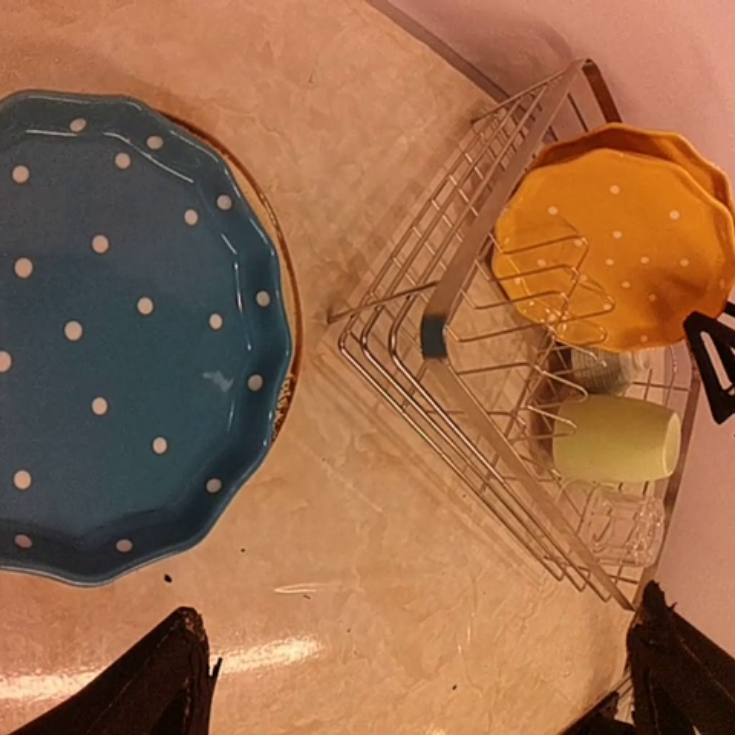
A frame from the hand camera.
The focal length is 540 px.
Input: The blue plate located at (104,329) stays put while the pale green mug is moved to it. Is that move closer to the camera or farther from the camera? Format: JSON
Output: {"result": "closer"}
Input: Compared to the blue plate located at (104,329), does the pale green mug lie to the left or the right in this wrist-camera image? Format: JSON
Output: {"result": "right"}
Input: To be placed on the pale green mug, does the blue plate located at (104,329) have to go down or up in the frame? Format: JSON
Output: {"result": "down"}
